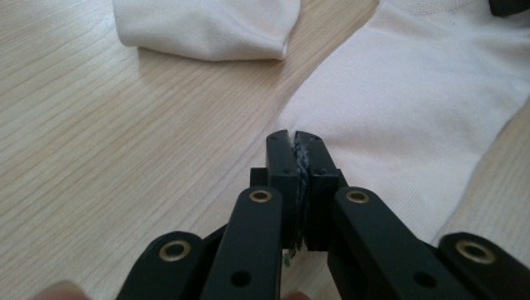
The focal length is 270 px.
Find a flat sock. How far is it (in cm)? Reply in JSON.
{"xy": [400, 118], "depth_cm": 10.6}
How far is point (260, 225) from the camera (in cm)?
6.2
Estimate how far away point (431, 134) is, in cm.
10.7
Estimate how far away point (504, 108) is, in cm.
12.6
